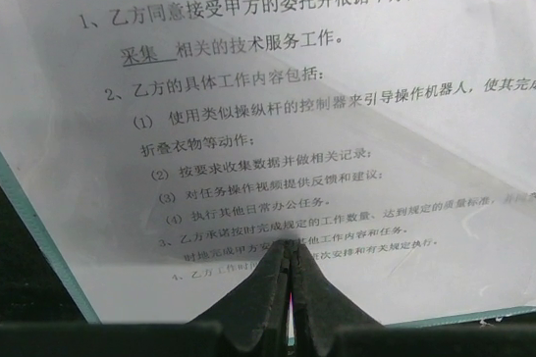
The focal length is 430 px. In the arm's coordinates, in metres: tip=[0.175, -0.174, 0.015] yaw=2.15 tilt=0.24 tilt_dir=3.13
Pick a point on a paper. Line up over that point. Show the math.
Paper: pixel (443, 119)
Going straight down, the gripper lands at: (288, 251)
Error right in the picture ≈ 0.045 m
Error up in the picture ≈ 0.049 m
Picture right, in the arm's axes = (cos(yaw), sin(yaw)) = (cos(2.15), sin(2.15)) = (-0.547, 0.837)
Picture up, in the arm's axes = (-sin(yaw), cos(yaw)) = (-0.837, -0.547)
Move = error right × picture right + error up × picture up = 0.045 × (-0.547, 0.837) + 0.049 × (-0.837, -0.547) = (-0.066, 0.011) m
New position = tip + move = (0.175, -0.174) + (-0.066, 0.011) = (0.109, -0.163) m
Distance to move = √((-0.066)² + 0.011²) = 0.067 m
Already lined up (within 0.02 m)? 0.067 ≥ 0.02, so no
